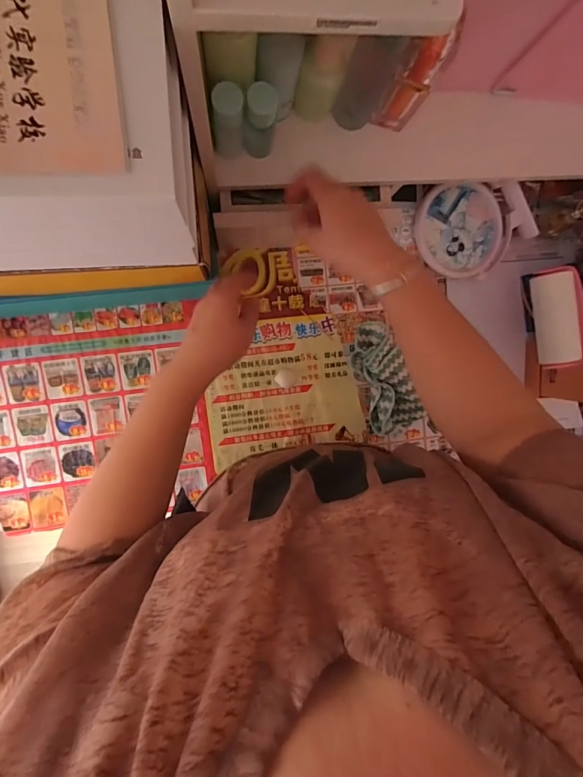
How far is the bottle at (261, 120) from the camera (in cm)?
36.7
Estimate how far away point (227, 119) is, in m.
0.350
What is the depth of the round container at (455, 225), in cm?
50.5
